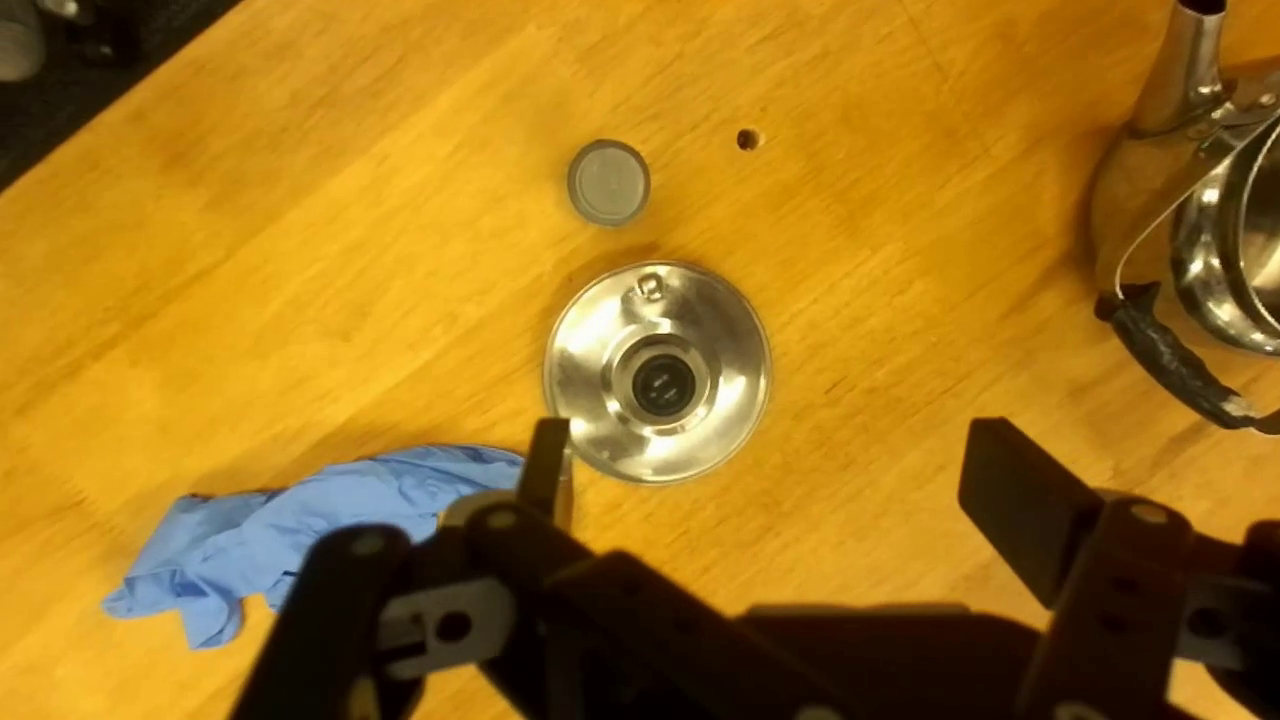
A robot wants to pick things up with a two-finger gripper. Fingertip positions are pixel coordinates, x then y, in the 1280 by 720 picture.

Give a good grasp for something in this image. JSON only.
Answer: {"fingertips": [[559, 131], [649, 237]]}

